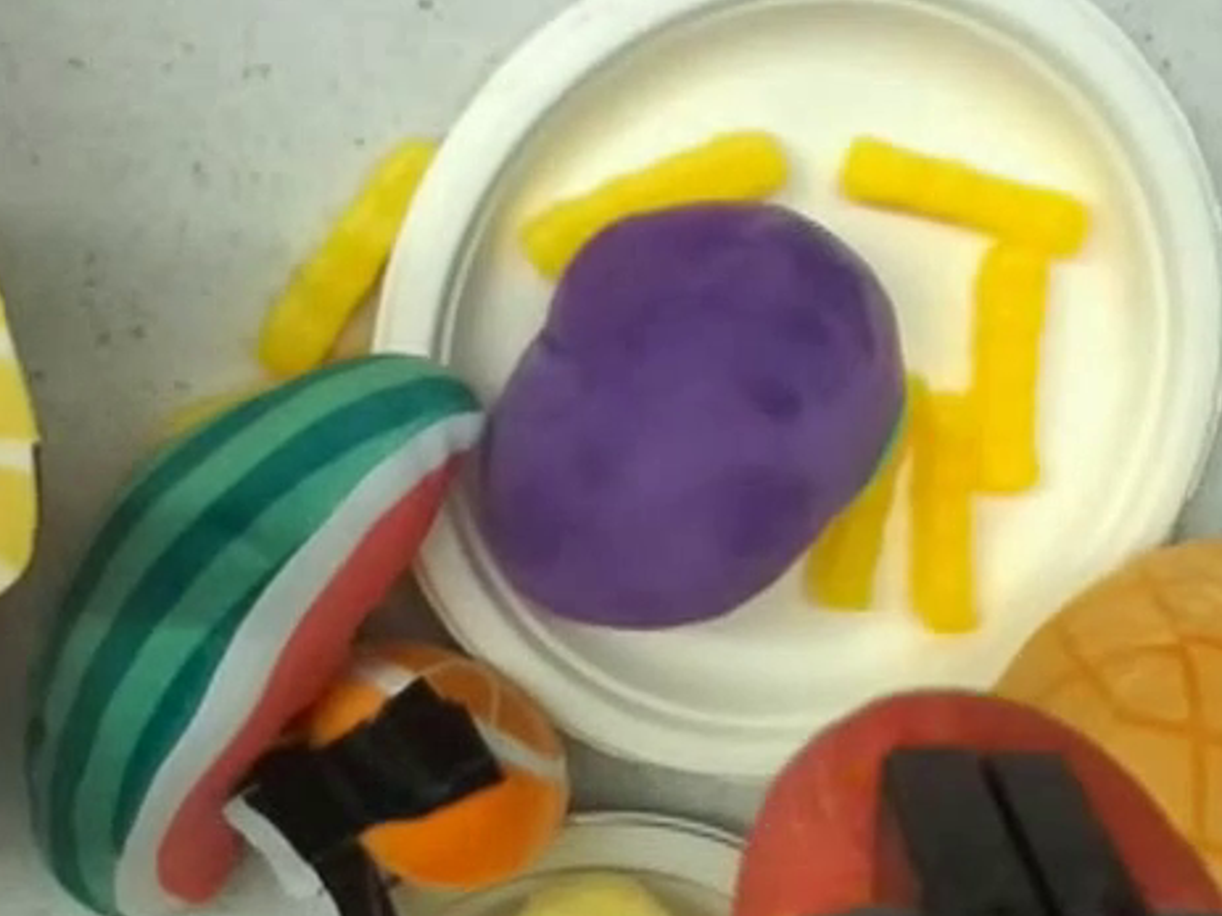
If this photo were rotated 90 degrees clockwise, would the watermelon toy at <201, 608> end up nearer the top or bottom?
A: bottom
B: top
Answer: B
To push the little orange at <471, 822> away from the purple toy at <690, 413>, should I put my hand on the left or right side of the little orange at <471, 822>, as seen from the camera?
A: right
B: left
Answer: A
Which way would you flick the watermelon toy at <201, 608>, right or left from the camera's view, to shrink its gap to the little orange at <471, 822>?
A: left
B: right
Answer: B
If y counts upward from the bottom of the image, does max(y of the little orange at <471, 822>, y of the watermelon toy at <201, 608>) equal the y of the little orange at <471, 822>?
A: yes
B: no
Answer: B
